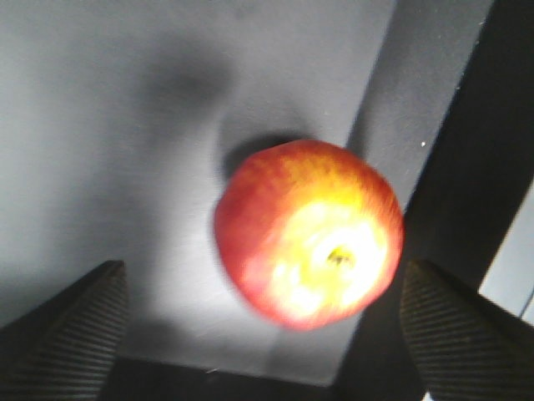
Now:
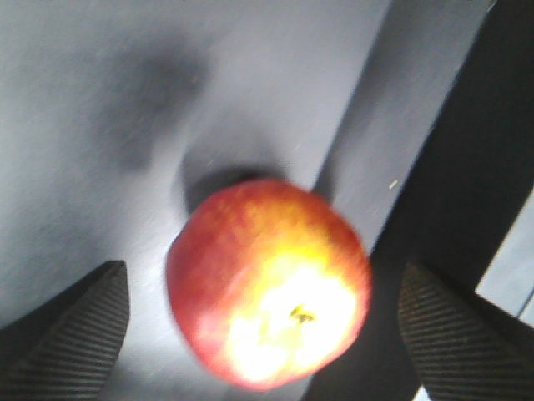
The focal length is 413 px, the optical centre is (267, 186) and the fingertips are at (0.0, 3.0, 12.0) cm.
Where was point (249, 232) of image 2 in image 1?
[286, 182]
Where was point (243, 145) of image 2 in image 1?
[275, 112]
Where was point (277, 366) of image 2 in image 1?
[318, 304]
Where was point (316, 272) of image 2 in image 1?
[350, 215]
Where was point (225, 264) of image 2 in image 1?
[266, 211]
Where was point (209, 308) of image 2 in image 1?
[253, 252]
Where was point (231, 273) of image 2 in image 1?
[271, 219]
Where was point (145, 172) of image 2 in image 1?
[183, 145]
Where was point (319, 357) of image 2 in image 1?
[357, 297]
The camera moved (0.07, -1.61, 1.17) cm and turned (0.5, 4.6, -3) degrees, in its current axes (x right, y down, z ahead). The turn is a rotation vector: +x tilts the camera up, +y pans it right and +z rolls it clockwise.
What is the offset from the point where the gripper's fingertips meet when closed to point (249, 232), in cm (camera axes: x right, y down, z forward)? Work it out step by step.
Match in image 1: (286, 182)
Lens distortion: small
With the camera's turn undone = (286, 182) rotated by (-0.5, -4.6, 3) degrees = (253, 186)
Disparity in y = 186 − 232 = -46 px
Pixels from centre = 186 − 186 = 0 px
Depth = (focal length × move down − pixels from centre × move ahead) / disparity = (413 × (-1.61) − 0 × 1.17) / (-46) = (-664.93 − 0) / (-46) = -664.93 / (-46) = 14.5 cm
Right of the camera = (x − centre x) × depth / focal length = (249 − 267) × 14.5 / 413 = -0.6 cm
Down from the camera = (y − centre y) × depth / focal length = (232 − 186) × 14.5 / 413 = 1.6 cm
Offset = (right, down, depth) − fingertips = (-0.6, 1.6, 14.5) − (0.0, 3.0, 12.0) = (-0.6, -1.4, 2.5) cm
Is that point where the fingertips would close? no
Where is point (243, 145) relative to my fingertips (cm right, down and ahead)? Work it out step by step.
Match in image 1: (275, 112)
Lens distortion: small
With the camera's turn undone = (275, 112) rotated by (-0.5, -4.6, 3) degrees = (246, 115)
Disparity in y = 115 − 145 = -30 px
Pixels from centre = 115 − 186 = -71 px
Depth = (focal length × move down − pixels from centre × move ahead) / disparity = (413 × (-1.61) − (-71) × 1.17) / (-30) = (-664.93 − (-83.07)) / (-30) = -581.86 / (-30) = 19.4 cm
Right of the camera = (x − centre x) × depth / focal length = (243 − 267) × 19.4 / 413 = -1.1 cm
Down from the camera = (y − centre y) × depth / focal length = (145 − 186) × 19.4 / 413 = -1.9 cm
Offset = (right, down, depth) − fingertips = (-1.1, -1.9, 19.4) − (0.0, 3.0, 12.0) = (-1.1, -4.9, 7.4) cm
Is that point where the fingertips would close? no
